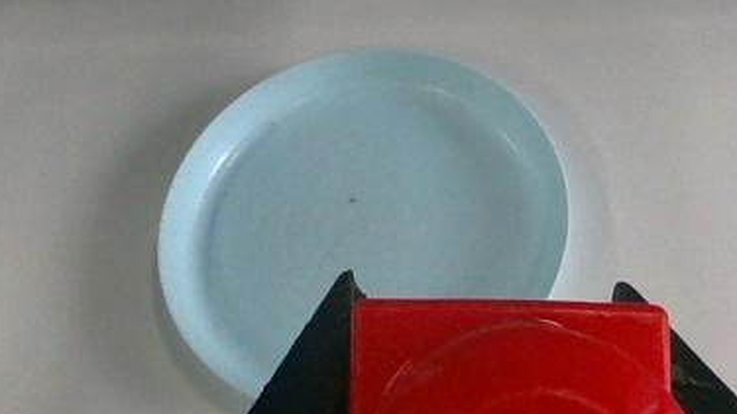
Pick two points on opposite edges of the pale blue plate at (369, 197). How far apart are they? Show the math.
Actual size ~ 18.1 cm
Endpoints: (158, 271), (546, 137)
Size in pixels = sqrt((546 - 158)**2 + (271 - 137)**2) = 410 px
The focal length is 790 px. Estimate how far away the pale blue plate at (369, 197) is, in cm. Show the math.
Distance from the camera = focal length * actual size / size in pixels = 790 * 18.1 / 410 = 34.9 cm
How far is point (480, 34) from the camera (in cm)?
42.5
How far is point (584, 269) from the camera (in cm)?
33.8
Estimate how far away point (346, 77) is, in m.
0.399
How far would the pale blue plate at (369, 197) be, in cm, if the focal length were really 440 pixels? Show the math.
Distance from the camera = focal length * actual size / size in pixels = 440 * 18.1 / 410 = 19.4 cm
